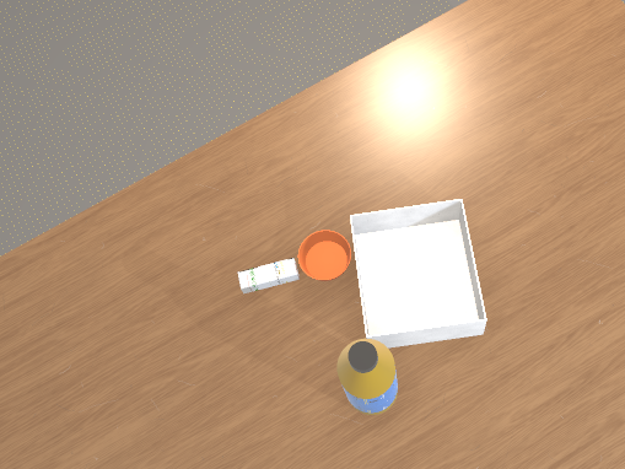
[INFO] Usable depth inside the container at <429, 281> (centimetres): 6 centimeters
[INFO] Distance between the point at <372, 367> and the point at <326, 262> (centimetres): 24 centimeters
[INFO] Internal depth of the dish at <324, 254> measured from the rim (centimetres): 2 centimeters
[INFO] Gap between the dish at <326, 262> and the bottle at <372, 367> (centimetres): 11 centimeters
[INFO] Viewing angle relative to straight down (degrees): 24 deg
